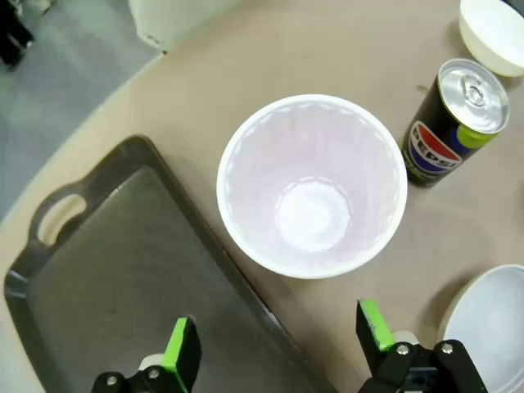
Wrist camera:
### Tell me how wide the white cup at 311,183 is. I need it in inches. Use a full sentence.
The breadth of the white cup at 311,183 is about 3.8 in.

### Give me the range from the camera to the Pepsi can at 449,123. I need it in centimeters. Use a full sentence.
The camera sees the Pepsi can at 449,123 at a depth of 13.6 cm.

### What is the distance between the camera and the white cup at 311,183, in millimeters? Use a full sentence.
The depth of the white cup at 311,183 is 251 mm.

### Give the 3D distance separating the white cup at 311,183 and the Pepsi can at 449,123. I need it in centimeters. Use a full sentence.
The vector from the white cup at 311,183 to the Pepsi can at 449,123 has a length of 13.3 cm.

